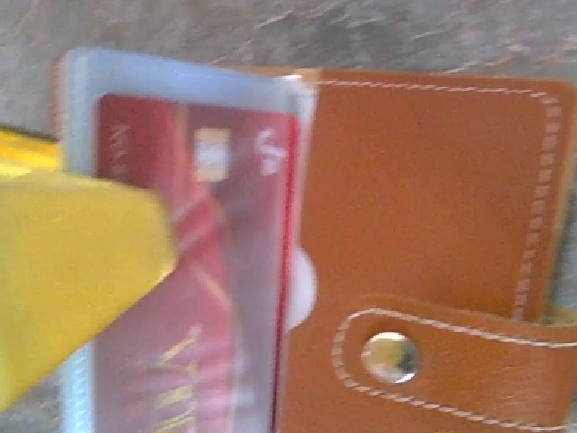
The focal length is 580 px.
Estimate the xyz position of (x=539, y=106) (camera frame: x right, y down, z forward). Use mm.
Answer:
(45, -20, 103)

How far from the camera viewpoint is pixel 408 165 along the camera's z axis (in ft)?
0.387

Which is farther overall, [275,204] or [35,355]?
[275,204]

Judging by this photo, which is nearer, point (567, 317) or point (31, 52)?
point (567, 317)

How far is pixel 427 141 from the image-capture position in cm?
11.6

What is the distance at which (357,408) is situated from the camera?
12.5 cm

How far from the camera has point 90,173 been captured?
0.100 m

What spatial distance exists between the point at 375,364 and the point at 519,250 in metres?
0.037

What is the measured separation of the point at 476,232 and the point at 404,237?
0.015 m

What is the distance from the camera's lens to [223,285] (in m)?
0.125

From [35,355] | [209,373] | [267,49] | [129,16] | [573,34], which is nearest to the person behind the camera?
[35,355]

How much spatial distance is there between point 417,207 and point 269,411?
6.3 centimetres

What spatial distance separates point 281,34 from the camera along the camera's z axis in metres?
0.147

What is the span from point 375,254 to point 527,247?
31 mm

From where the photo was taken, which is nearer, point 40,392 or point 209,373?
point 209,373

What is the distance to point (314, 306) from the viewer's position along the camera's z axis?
0.434ft

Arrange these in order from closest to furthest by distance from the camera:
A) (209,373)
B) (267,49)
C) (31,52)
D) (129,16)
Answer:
1. (209,373)
2. (267,49)
3. (129,16)
4. (31,52)

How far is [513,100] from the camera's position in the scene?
106 mm

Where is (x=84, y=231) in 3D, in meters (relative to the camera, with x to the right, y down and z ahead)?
(-0.032, 0.002, 0.090)

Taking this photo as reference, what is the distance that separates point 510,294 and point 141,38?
0.437 feet

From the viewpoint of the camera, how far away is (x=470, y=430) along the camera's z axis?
108 mm

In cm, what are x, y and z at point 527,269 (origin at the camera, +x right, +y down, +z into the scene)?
(4.5, 1.0, 10.5)
